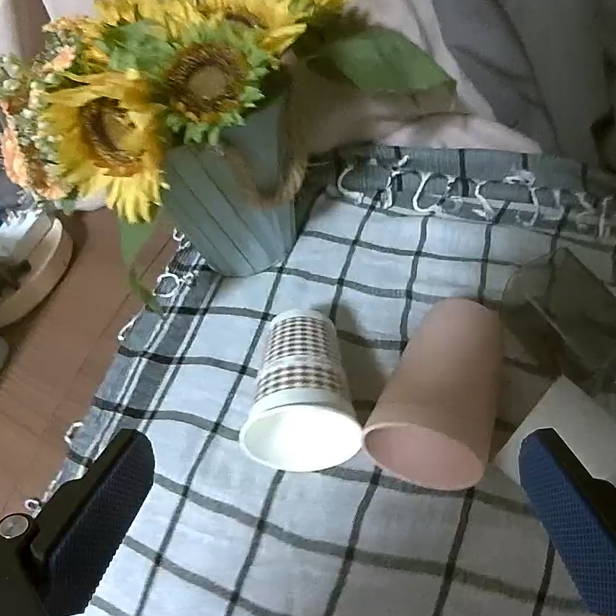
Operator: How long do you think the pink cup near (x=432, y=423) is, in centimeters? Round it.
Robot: 12 cm
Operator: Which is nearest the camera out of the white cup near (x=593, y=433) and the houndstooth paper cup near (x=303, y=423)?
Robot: the white cup
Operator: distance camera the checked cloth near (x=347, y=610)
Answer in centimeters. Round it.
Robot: 22 cm
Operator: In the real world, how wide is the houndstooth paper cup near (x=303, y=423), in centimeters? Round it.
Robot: 6 cm
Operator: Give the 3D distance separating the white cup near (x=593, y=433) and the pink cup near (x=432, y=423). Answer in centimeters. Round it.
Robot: 9 cm
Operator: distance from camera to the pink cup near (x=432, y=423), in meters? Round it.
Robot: 0.22 m
